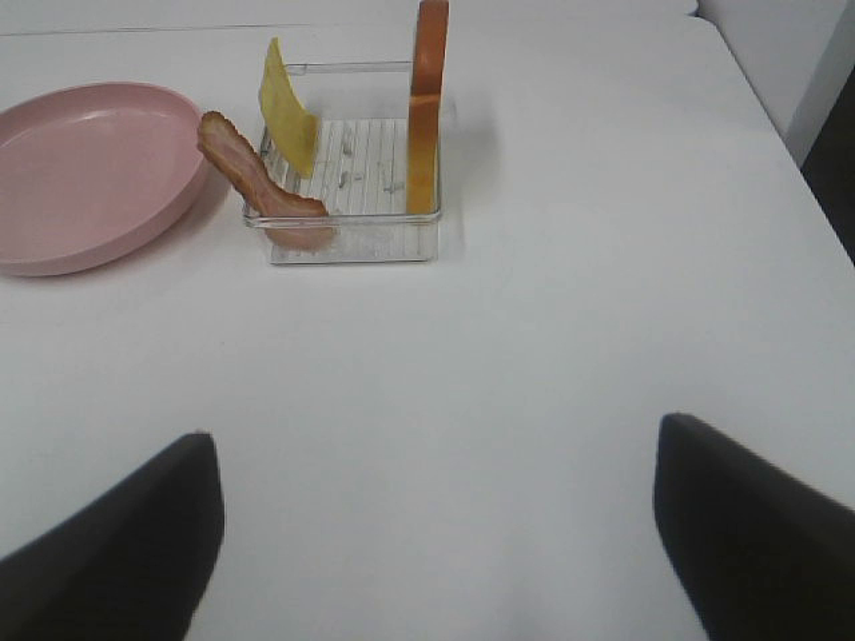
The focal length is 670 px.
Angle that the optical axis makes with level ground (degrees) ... 52
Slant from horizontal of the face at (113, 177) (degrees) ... 1
